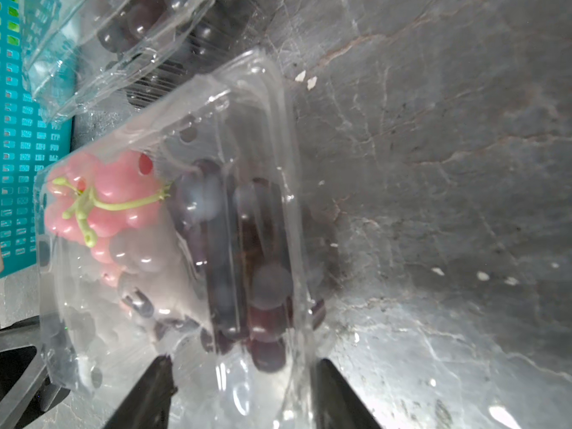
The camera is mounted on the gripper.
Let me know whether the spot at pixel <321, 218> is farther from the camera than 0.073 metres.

Yes.

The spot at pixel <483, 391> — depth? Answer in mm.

118 millimetres or so.

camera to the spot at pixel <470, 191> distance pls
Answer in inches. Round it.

Around 5 inches.

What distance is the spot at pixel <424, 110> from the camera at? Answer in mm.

About 122 millimetres.

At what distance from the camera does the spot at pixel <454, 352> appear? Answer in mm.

121 millimetres or so.

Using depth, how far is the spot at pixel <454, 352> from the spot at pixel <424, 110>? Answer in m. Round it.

I get 0.09 metres.

